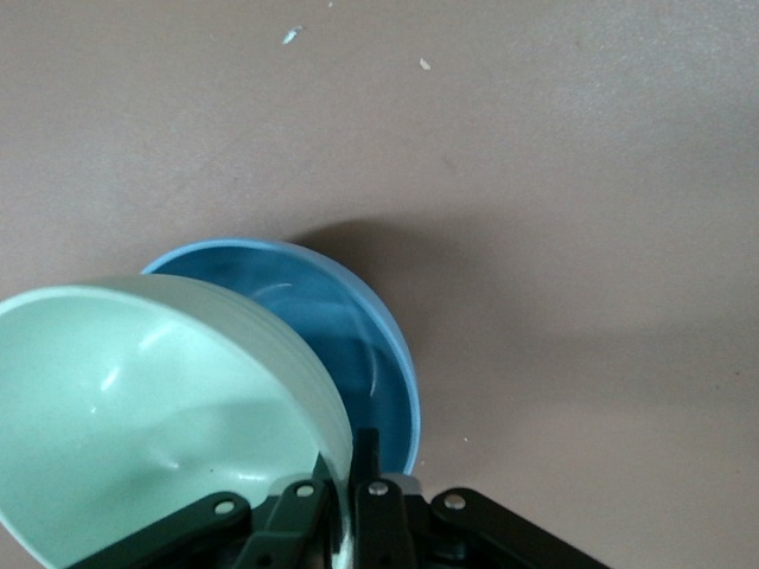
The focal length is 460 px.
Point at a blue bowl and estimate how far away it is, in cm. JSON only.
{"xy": [325, 302], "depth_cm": 21.0}
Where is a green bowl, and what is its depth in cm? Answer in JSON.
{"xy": [157, 391], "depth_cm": 17.6}
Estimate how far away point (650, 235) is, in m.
0.181
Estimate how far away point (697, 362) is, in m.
0.190
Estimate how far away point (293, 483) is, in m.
0.122
